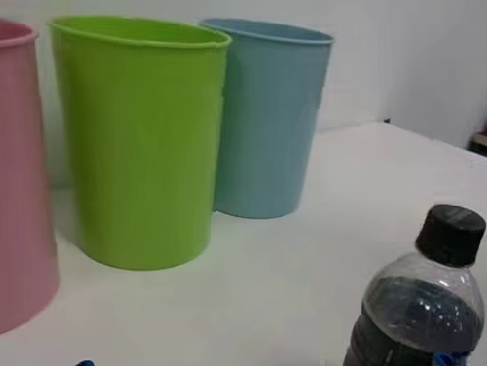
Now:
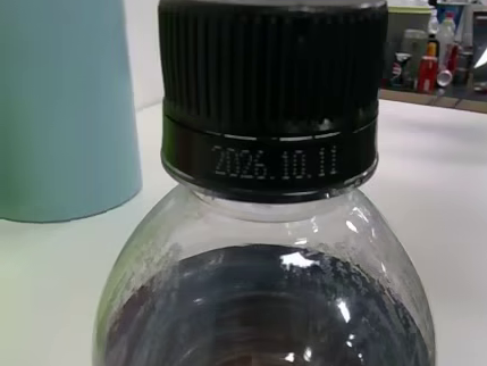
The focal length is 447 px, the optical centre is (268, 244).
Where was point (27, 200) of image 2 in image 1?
[231, 200]
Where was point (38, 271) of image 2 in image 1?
[235, 248]
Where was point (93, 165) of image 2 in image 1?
[278, 186]
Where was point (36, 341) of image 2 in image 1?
[239, 291]
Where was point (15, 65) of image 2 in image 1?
[253, 118]
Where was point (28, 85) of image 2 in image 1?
[257, 131]
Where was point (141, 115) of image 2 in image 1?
hidden
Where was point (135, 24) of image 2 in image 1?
hidden
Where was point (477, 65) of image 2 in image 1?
out of view
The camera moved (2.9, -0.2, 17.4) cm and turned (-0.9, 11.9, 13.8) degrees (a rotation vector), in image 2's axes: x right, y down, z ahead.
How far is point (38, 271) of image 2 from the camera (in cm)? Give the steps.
In image 1: (235, 248)
Lens distortion: small
With the camera's turn undone = (235, 248) rotated by (0.9, -11.9, -13.8) degrees = (141, 261)
Shift in x = 141 - 38 = 103 px
Pixels from centre = 141 - 268 = -127 px
Depth = (focal length * move right - pixels from centre * move ahead) / shift = (447 * 2.9 - (-127) * 17.4) / 103 = (1296.3 - (-2209.8)) / 103 = 3506.1 / 103 = 34.0 cm
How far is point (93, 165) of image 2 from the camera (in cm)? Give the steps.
In image 1: (278, 186)
Lens distortion: small
With the camera's turn undone = (278, 186) rotated by (0.9, -11.9, -13.8) degrees = (170, 188)
Shift in x = 170 - 93 = 77 px
Pixels from centre = 170 - 268 = -98 px
Depth = (focal length * move right - pixels from centre * move ahead) / shift = (447 * 2.9 - (-98) * 17.4) / 77 = (1296.3 - (-1705.2)) / 77 = 3001.5 / 77 = 39.0 cm
